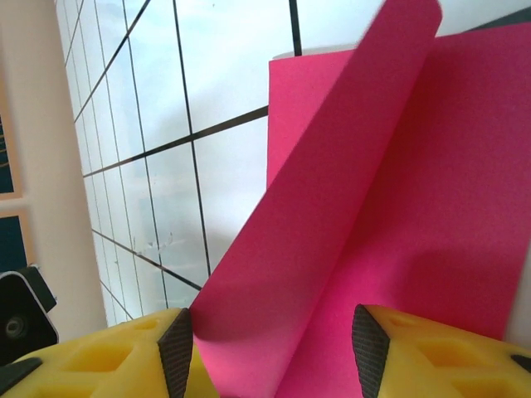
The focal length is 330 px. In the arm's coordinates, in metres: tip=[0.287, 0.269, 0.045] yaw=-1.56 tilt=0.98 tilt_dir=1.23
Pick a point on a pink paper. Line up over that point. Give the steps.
Pink paper: pixel (251, 311)
Where the gripper would land: (272, 323)
Offset right in the image ≈ 0.003 m
Offset up in the image ≈ 0.008 m
Image right, in the arm's axes = (cos(yaw), sin(yaw)) = (cos(-1.56), sin(-1.56)) = (0.011, -1.000)
Image up, in the arm's axes = (-sin(yaw), cos(yaw)) = (1.000, 0.011)
Move = offset right · image right + offset up · image up = 0.003 · (0.011, -1.000) + 0.008 · (1.000, 0.011) = (0.008, -0.003) m
Target = tip + move = (0.287, 0.269) + (0.008, -0.003) = (0.295, 0.266) m
Distance to move = √(0.008² + (-0.003)²) = 0.009 m
Lined up before moving (within 0.02 m)? 0.009 < 0.02, so yes
